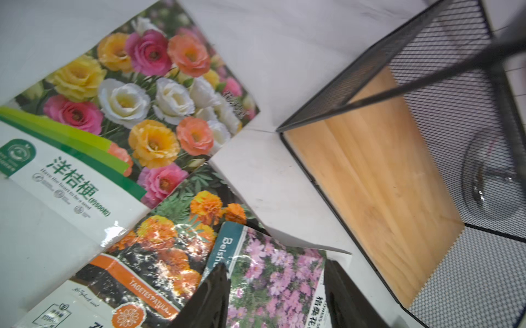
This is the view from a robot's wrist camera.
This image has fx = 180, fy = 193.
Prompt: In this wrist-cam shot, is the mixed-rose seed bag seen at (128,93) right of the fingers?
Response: no

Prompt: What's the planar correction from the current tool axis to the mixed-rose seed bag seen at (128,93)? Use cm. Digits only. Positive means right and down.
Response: [-9.4, -7.1]

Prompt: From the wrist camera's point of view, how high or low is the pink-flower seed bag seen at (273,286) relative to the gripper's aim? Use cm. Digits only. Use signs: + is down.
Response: 8.8

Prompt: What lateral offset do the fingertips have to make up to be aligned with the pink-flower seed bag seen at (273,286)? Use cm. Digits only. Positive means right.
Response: 0.5

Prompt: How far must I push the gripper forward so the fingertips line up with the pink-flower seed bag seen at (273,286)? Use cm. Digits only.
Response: 4.4

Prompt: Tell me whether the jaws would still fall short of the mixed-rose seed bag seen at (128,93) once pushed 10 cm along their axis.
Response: no

